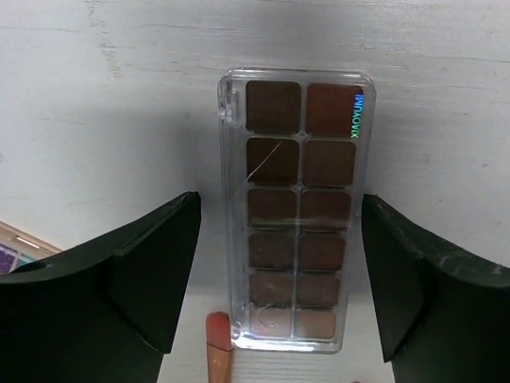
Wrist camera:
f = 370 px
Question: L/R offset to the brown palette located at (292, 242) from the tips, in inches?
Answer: 0.2 inches right

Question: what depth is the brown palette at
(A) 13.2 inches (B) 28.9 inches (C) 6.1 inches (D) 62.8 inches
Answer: (C) 6.1 inches

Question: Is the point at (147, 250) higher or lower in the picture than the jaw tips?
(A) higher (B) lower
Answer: (B) lower

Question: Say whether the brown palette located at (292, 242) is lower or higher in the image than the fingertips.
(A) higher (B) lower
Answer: (B) lower

